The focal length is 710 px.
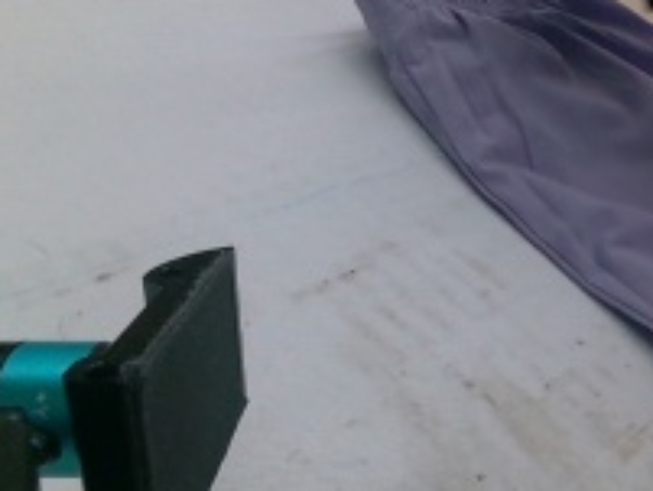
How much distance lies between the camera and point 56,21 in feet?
1.08

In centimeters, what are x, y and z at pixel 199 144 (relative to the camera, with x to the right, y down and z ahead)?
(-4.7, -3.8, 27.6)

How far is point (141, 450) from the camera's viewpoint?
0.07m

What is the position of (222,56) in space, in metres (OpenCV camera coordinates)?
(-0.046, -0.085, 0.331)

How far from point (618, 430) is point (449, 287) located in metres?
0.07

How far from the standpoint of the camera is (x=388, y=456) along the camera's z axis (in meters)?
0.18

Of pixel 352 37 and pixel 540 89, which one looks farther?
pixel 352 37

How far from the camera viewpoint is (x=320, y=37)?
1.201 ft

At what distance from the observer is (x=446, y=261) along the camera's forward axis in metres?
0.25

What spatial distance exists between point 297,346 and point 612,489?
9.7 centimetres

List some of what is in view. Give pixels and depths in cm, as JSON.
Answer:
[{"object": "cloth", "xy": [615, 144], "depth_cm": 31.0}]

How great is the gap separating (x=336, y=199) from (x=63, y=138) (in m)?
0.10

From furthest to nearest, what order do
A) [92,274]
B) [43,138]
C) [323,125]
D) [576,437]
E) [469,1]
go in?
[469,1] > [323,125] > [43,138] > [92,274] > [576,437]

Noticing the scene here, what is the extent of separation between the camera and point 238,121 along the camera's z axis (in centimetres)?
29.2

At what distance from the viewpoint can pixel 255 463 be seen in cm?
17.4

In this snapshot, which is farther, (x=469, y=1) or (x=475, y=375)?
(x=469, y=1)

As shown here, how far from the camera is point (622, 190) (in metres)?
0.30

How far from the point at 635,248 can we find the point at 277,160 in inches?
5.54
